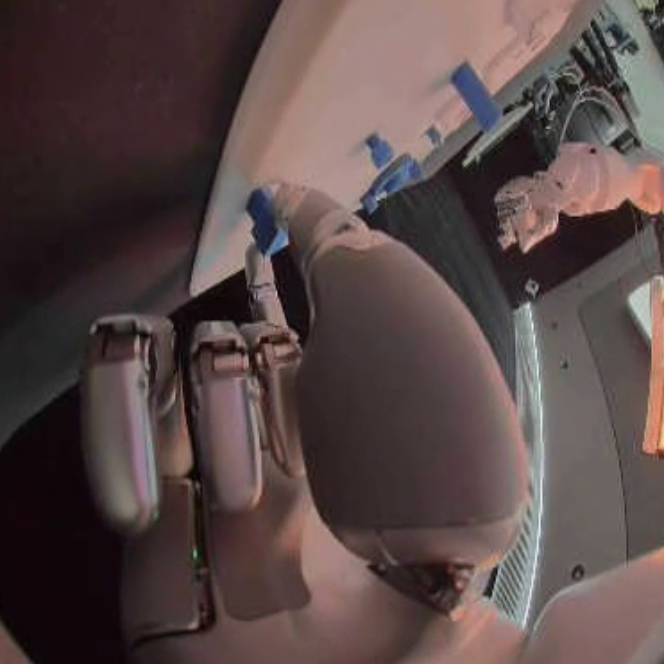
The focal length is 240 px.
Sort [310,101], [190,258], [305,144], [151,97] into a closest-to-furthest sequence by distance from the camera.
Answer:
[151,97] → [310,101] → [305,144] → [190,258]

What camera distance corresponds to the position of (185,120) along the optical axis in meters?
0.056

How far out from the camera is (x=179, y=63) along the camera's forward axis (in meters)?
0.039

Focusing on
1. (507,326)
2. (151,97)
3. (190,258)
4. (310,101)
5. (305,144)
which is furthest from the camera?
(507,326)

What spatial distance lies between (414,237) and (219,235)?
114.0 centimetres

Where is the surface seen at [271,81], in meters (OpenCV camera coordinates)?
(-0.019, -0.061, 0.055)

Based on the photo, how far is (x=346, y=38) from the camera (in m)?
0.045

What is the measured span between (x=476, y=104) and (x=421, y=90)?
36 mm

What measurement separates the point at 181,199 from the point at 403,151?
234 mm

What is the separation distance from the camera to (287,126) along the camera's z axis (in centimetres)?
6.5

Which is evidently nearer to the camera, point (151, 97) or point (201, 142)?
point (151, 97)

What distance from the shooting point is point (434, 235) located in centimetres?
126.2

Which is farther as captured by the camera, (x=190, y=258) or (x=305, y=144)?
(x=190, y=258)

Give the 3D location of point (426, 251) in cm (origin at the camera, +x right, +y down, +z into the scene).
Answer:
(48.8, -32.1, 114.3)

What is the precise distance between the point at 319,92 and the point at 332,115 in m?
0.017

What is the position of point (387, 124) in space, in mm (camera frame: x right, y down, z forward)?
(33, -95, 116)

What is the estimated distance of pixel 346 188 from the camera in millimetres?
205

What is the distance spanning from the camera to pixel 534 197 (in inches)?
11.13

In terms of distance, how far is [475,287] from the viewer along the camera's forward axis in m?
1.469

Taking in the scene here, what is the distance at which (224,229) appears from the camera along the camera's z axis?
119mm

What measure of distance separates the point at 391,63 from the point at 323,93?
3.1 centimetres

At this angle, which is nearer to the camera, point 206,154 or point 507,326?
point 206,154
